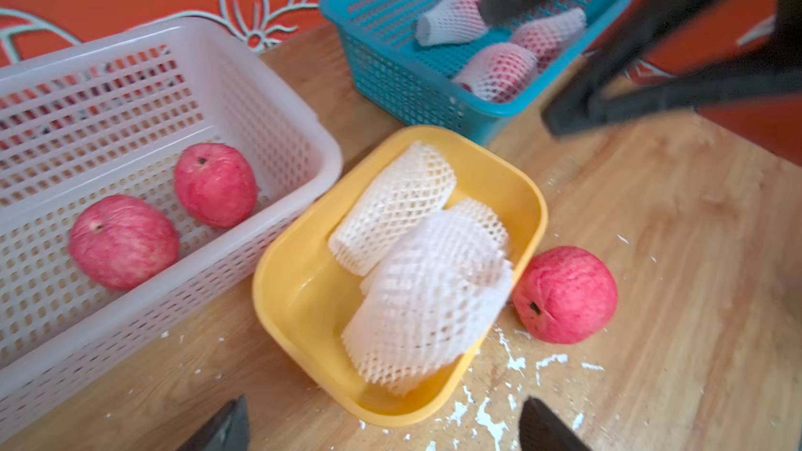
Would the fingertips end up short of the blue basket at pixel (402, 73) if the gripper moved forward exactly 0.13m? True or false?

true

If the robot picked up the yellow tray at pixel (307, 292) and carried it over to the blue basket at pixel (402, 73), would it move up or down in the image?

up

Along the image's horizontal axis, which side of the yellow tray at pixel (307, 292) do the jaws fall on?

right

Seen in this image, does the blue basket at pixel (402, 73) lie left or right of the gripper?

right

